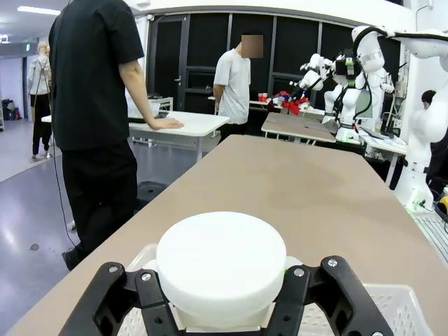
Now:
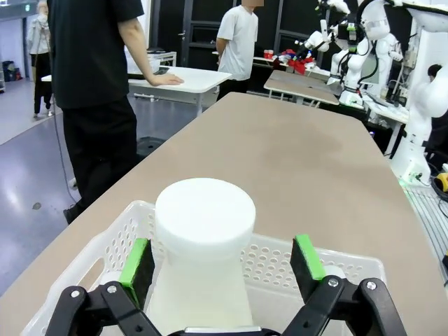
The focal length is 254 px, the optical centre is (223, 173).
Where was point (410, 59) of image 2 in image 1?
[401, 89]
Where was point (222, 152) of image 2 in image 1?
[229, 194]
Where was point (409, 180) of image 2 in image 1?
[413, 209]
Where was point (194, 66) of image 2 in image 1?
[192, 110]
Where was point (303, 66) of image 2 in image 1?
[297, 107]
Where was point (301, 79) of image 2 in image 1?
[296, 120]
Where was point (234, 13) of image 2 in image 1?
[229, 58]
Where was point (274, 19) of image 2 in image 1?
[267, 62]
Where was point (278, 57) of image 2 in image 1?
[272, 100]
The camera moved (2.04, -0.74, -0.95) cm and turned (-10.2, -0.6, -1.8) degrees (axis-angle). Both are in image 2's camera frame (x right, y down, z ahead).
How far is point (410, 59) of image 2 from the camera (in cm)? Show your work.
Match in image 1: (401, 89)
Lens distortion: too large to triangulate
Estimated depth ≈ 349.2 cm
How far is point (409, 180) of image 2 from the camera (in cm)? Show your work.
Match in image 1: (413, 209)
Lens distortion: too large to triangulate
Estimated depth ≈ 79.6 cm
